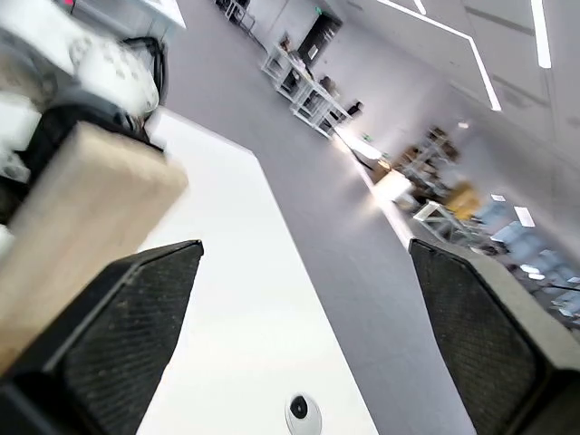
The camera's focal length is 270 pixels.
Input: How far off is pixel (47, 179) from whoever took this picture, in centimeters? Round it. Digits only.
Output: 13
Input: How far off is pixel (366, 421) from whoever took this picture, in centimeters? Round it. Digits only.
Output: 37
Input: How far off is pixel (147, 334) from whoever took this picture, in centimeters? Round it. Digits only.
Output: 6
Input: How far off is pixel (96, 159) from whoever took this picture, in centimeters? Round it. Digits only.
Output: 13
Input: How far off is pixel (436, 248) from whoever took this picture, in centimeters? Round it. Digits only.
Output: 8
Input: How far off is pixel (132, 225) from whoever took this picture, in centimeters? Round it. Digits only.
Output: 16
